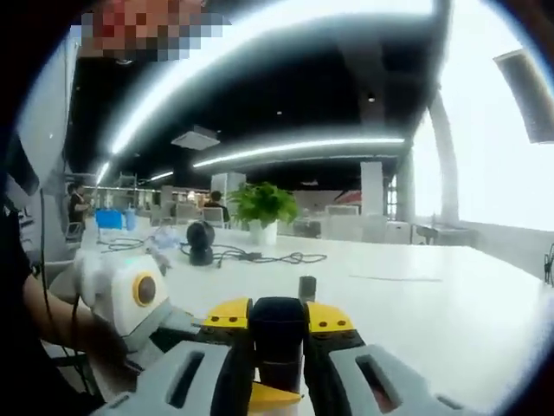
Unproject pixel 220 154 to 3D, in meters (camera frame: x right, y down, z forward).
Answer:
(-1.703, -1.546, 4.411)

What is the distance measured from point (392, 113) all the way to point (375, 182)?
2377 millimetres

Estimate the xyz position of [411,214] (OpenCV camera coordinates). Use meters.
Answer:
(2.811, 0.011, 3.412)

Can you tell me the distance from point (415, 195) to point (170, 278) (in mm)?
4171

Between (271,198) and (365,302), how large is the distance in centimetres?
65.3

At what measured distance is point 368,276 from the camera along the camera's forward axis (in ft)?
1.513

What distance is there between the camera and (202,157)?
449.4 cm

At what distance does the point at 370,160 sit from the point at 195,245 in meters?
5.067

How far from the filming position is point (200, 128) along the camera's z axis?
10.231 ft

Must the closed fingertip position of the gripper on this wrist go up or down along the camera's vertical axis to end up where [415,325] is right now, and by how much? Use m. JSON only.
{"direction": "down", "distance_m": 0.126}

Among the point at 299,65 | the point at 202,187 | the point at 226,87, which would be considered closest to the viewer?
the point at 299,65

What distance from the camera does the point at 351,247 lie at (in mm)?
882

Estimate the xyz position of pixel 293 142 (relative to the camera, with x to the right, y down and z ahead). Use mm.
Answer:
(164, -1584, 3867)

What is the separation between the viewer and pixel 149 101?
6.436 feet

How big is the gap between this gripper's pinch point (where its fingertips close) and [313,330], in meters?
0.056

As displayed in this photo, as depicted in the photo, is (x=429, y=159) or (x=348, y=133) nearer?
(x=429, y=159)

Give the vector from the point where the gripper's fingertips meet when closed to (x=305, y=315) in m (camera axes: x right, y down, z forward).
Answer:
(-0.001, -0.001, -0.039)

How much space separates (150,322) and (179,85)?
2979 millimetres

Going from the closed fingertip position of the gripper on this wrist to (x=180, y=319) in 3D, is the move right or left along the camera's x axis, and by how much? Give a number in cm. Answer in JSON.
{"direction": "left", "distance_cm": 11.4}

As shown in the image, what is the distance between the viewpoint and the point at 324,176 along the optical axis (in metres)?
4.848

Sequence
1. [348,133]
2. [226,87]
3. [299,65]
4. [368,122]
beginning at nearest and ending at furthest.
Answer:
[299,65] < [226,87] < [368,122] < [348,133]

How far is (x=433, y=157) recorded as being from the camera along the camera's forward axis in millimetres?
2087

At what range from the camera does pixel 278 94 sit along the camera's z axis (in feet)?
7.759

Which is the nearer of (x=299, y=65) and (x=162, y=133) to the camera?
(x=299, y=65)

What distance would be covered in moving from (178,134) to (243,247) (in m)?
3.579

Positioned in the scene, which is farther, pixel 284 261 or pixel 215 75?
pixel 215 75

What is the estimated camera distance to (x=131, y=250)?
1.737ft
